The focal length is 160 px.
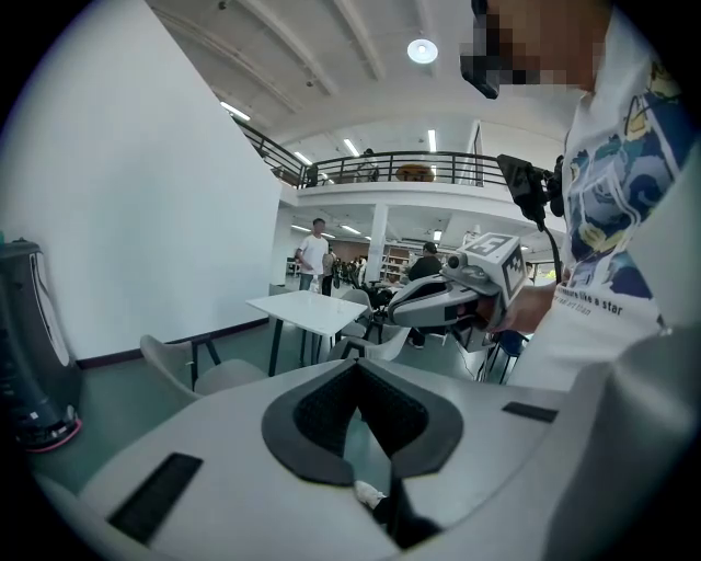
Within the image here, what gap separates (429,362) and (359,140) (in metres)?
6.540

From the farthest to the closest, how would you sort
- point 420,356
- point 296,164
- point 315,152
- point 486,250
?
point 315,152 > point 296,164 > point 420,356 > point 486,250

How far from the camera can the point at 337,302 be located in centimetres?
142.0

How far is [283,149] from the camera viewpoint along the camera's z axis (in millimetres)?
3318

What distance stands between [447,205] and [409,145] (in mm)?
3697

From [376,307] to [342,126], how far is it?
4909 mm

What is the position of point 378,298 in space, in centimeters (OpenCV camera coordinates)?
(50.1, 35.4, 312.6)

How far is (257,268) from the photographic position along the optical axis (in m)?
2.001

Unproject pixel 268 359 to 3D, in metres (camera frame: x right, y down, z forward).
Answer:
(-0.879, 0.844, 1.543)

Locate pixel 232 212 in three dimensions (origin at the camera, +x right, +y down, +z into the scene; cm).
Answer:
(-133.2, -76.1, 153.8)

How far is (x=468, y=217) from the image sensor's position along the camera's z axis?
2845mm

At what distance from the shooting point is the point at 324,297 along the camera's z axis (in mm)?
1516

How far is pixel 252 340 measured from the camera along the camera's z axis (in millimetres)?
1808

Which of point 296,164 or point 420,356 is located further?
point 296,164

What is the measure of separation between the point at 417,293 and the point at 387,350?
3.074ft

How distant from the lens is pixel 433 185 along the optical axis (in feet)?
8.384

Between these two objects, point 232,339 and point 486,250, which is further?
point 232,339

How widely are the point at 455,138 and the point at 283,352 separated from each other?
657.3 cm

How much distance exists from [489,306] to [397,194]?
3.257 metres

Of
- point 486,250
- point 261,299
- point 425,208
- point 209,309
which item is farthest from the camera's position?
point 425,208

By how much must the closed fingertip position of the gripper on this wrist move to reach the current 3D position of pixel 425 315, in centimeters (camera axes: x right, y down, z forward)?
(7.4, -1.4, 6.4)

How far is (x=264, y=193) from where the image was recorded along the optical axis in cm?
182.3

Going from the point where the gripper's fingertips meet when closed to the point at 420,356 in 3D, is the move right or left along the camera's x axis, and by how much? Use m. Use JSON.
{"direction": "right", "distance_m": 0.939}

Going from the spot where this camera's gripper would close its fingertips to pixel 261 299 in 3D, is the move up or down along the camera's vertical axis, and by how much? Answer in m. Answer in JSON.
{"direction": "down", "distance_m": 0.093}

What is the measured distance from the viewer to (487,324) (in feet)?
0.551

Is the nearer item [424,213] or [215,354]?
[215,354]

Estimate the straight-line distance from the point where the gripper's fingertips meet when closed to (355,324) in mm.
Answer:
1752
